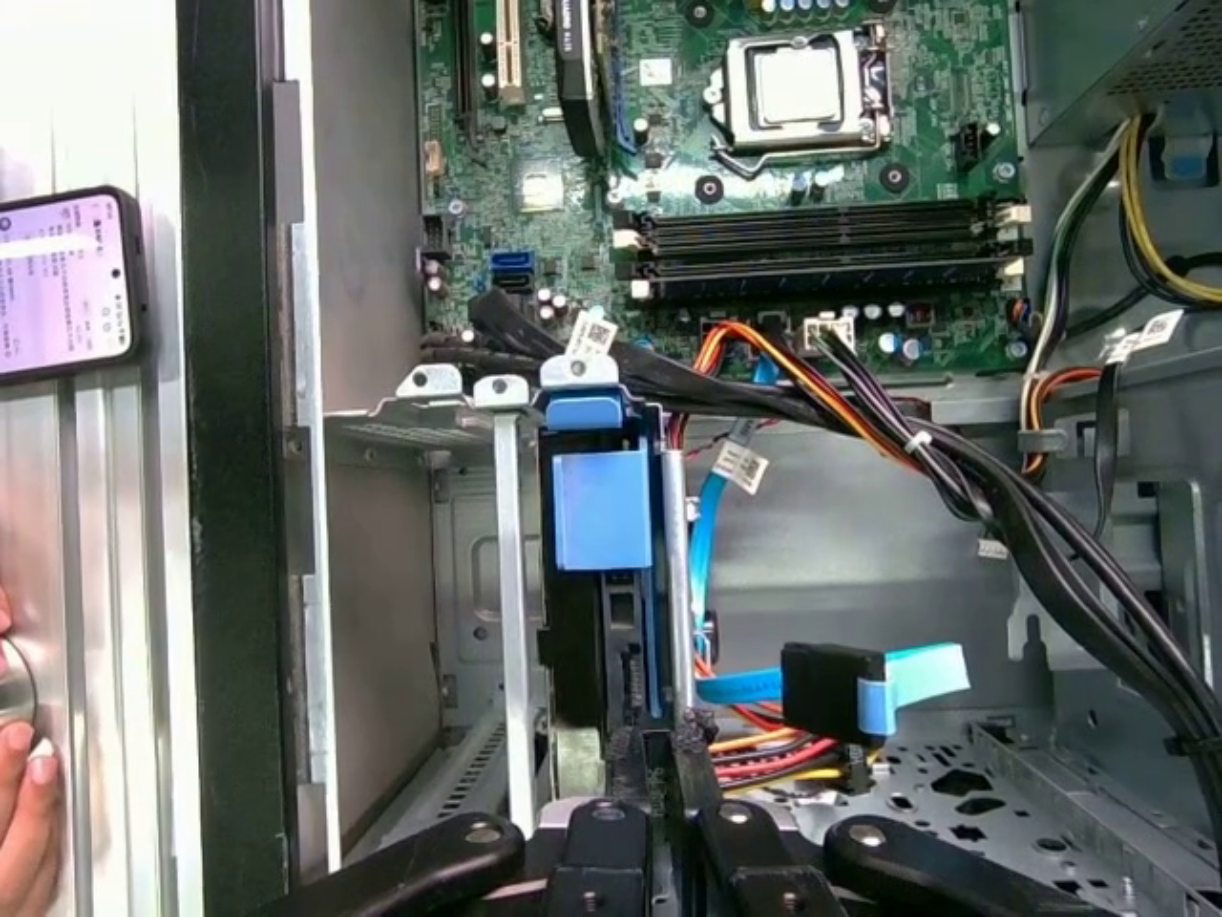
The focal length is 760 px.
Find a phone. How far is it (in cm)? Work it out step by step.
Position in the image: (73, 277)
Edge pixels: (74, 191), (74, 371)
Apparent size = 371 − 191 = 180 px
Actual size ≈ 8.0 cm
Distance from the camera = focal length × actual size ÷ apparent size = 760 × 8.0 ÷ 180 = 33.8 cm
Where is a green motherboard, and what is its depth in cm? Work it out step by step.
Position in the image: (506, 182)
Edge pixels: (424, 186), (1020, 186)
Apparent size = 1020 − 424 = 596 px
Actual size ≈ 24.3 cm
Distance from the camera = focal length × actual size ÷ apparent size = 760 × 24.3 ÷ 596 = 31.0 cm
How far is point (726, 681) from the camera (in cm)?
21.3
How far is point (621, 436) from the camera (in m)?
0.175
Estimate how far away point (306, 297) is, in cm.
16.3
